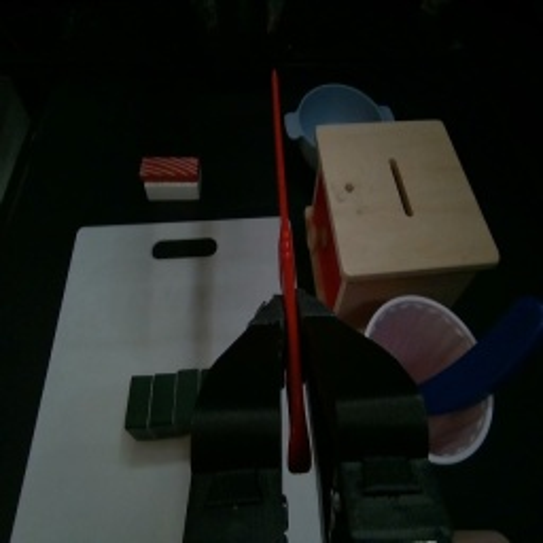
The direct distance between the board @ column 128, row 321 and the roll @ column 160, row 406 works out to 9.2cm.
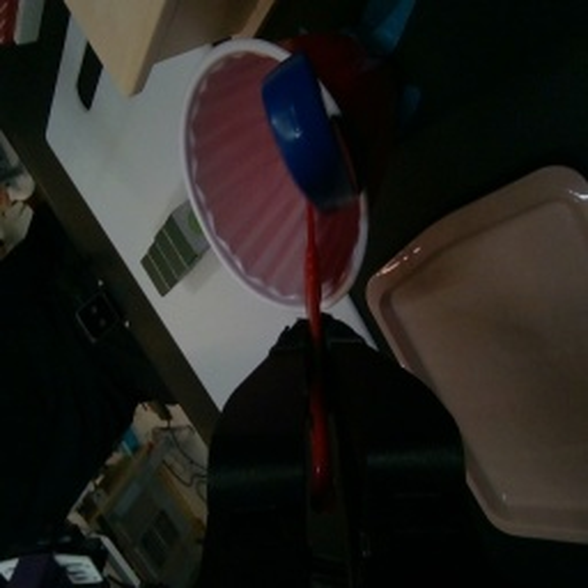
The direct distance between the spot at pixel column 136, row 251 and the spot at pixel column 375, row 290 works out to 30.6cm.
